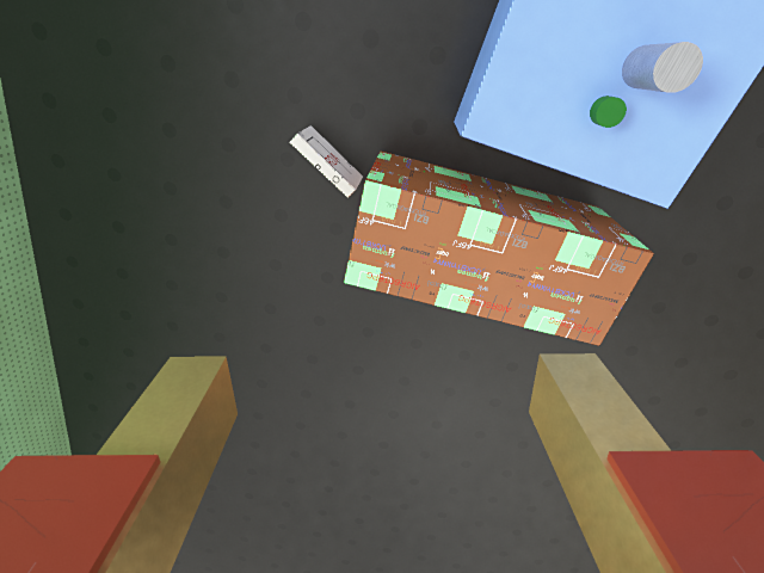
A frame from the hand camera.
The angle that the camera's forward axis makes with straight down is 28 degrees.
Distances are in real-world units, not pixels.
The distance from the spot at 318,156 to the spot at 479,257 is 5.3 inches.
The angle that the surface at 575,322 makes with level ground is 0 degrees.
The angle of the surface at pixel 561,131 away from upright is 90 degrees.
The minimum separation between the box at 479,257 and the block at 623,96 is 1.0 inches.
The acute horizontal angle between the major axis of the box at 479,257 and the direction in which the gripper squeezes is 13 degrees.
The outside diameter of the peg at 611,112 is 0.6 inches.
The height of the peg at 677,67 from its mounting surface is 1.5 inches.
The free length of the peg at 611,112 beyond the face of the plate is 0.4 inches.
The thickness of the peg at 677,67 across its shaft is 0.9 inches.
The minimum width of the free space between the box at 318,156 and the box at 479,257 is 0.4 inches.
